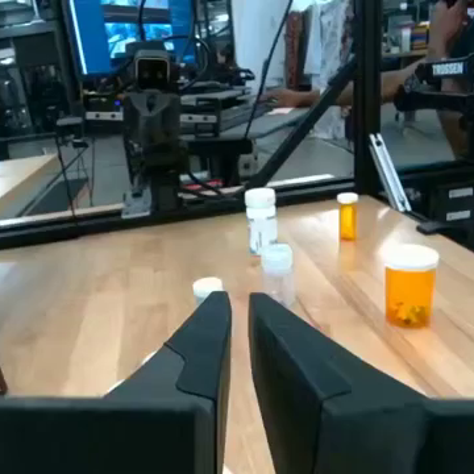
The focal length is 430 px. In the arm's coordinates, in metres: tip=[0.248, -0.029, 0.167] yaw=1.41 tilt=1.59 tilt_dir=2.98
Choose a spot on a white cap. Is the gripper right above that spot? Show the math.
White cap: pixel (408, 257)
Going straight down, the gripper lands: below the picture
Offset right in the picture ~ 0.166 m
Offset up in the picture ~ 0.254 m
Picture right, in the arm's axes = (cos(yaw), sin(yaw)) = (cos(1.41), sin(1.41)) = (0.160, 0.987)
Picture up, in the arm's axes = (-sin(yaw), cos(yaw)) = (-0.987, 0.160)
Move = offset right * picture right + offset up * picture up = 0.166 * (0.160, 0.987) + 0.254 * (-0.987, 0.160) = (-0.224, 0.204) m
Goal = tip + move = (0.248, -0.029) + (-0.224, 0.204) = (0.024, 0.175) m
Length of the move = sqrt((-0.224)**2 + 0.204**2) = 0.303 m
Lined up (within 0.02 m)? 0.303 >= 0.02, so no
